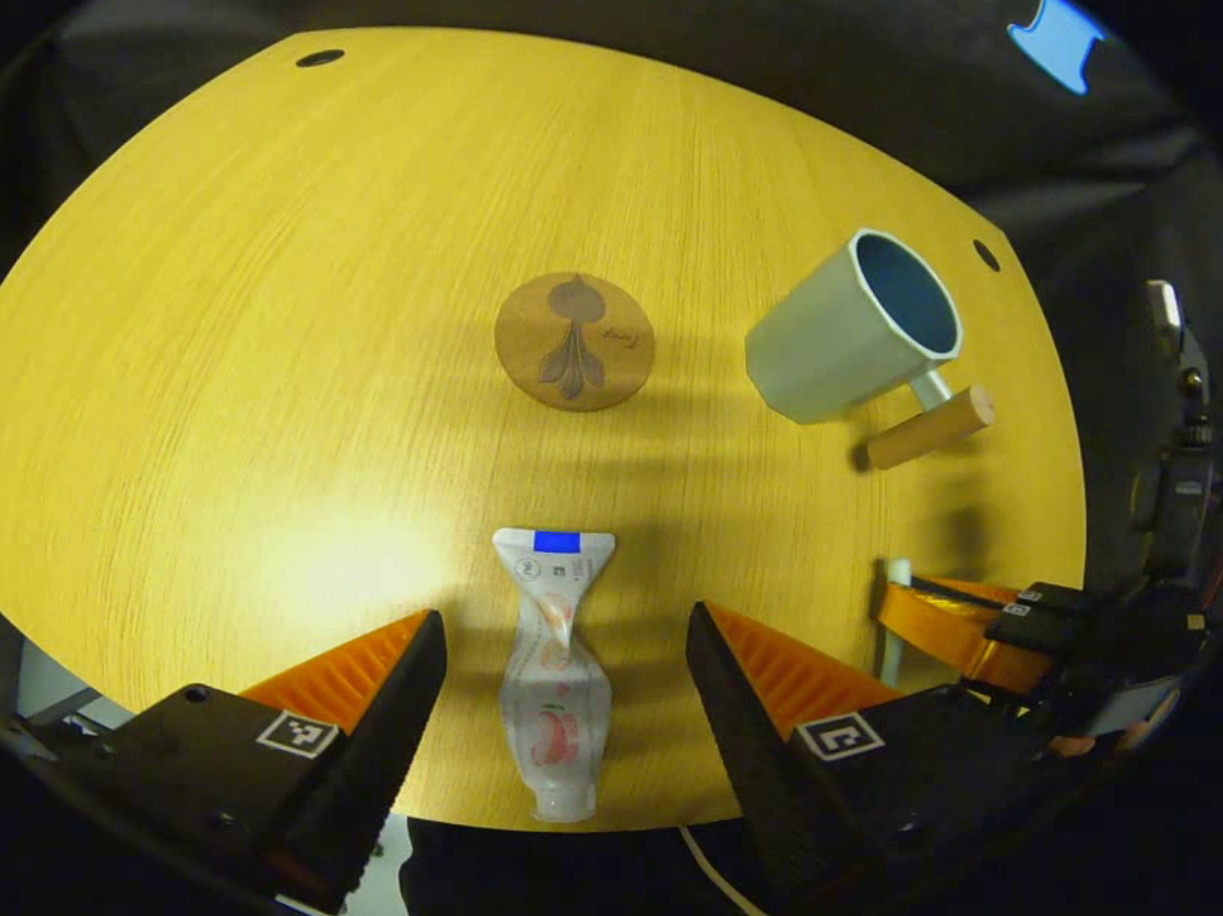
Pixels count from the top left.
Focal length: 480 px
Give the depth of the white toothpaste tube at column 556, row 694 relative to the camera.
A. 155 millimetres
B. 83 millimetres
A. 155 millimetres

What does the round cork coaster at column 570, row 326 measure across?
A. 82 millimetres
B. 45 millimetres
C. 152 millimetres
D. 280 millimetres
A. 82 millimetres

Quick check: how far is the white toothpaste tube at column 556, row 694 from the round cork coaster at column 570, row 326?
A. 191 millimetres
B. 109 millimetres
A. 191 millimetres

